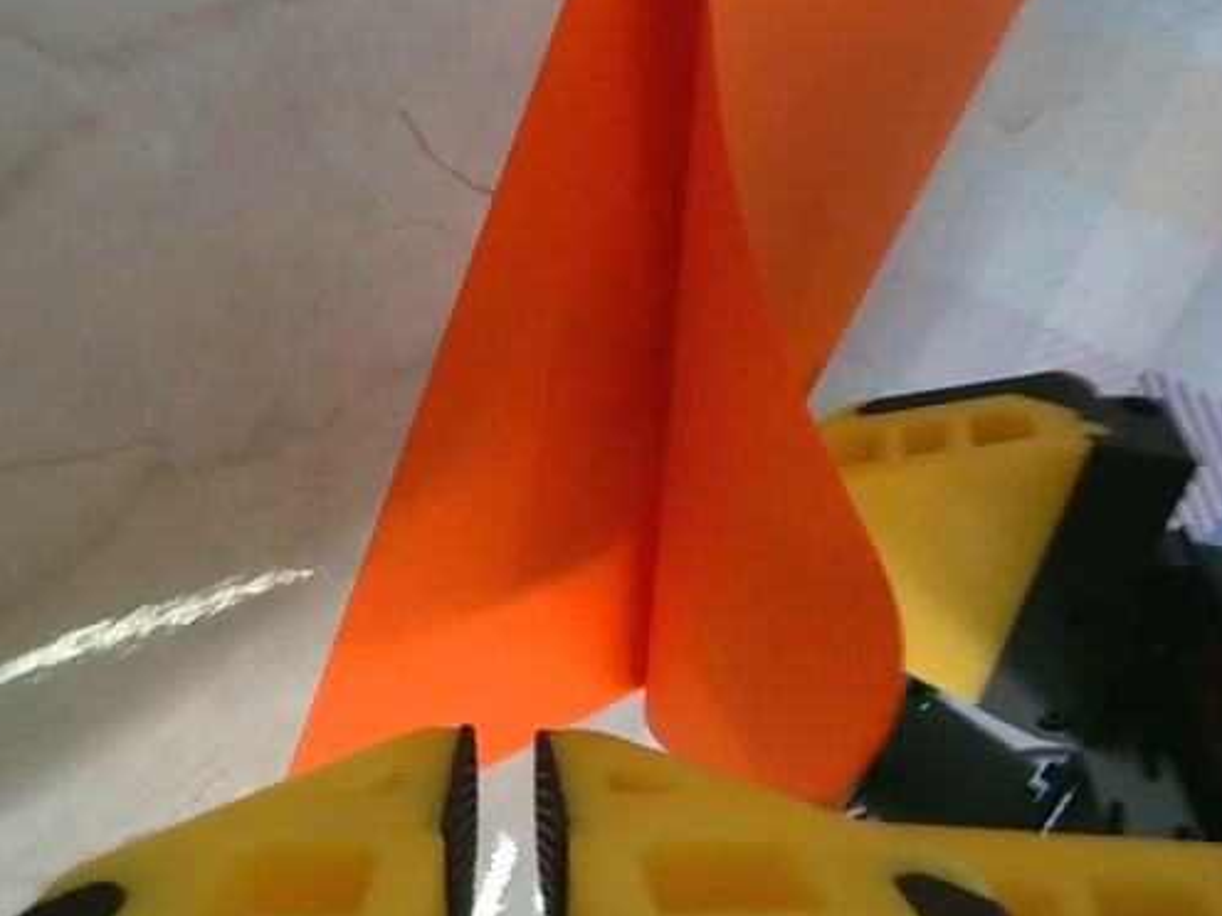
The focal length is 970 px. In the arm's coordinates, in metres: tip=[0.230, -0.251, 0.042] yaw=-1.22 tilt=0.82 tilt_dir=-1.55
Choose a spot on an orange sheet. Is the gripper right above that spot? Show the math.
Orange sheet: at (618, 517)
Spot straight below the gripper: (331, 622)
Error right in the picture ≈ 0.050 m
Error up in the picture ≈ -0.019 m, ignoring height (the point only appears above the landing spot because of the viewpoint)
Picture right, in the arm's axes = (cos(yaw), sin(yaw)) = (cos(-1.22), sin(-1.22)) = (0.344, -0.939)
Picture up, in the arm's axes = (-sin(yaw), cos(yaw)) = (0.939, 0.344)
Move = error right * picture right + error up * picture up = 0.050 * (0.344, -0.939) + (-0.019) * (0.939, 0.344) = (-0.001, -0.053) m
New position = tip + move = (0.230, -0.251) + (-0.001, -0.053) = (0.229, -0.304) m
Distance to move = sqrt((-0.001)^2 + (-0.053)^2) = 0.053 m
Lined up (within 0.02 m)? 0.053 >= 0.02, so no
